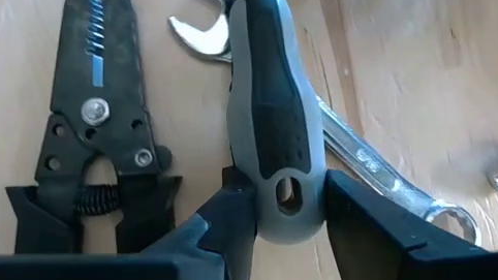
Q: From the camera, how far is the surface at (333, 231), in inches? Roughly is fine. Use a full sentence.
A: Measured from the camera, the surface at (333, 231) is 4 in away.
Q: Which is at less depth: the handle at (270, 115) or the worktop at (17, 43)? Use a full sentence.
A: Out of the handle at (270, 115) and the worktop at (17, 43), closest to the camera is the handle.
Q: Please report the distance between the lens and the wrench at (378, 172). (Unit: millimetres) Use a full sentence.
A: The wrench at (378, 172) has a depth from the camera of 124 mm.
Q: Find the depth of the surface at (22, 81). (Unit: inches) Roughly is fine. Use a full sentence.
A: The distance from the camera to the surface at (22, 81) is 5 in.
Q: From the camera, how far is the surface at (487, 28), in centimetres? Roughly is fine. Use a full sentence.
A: Along the camera's viewing axis, the surface at (487, 28) is 14 cm out.
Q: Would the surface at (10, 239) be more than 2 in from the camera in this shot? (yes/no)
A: Yes
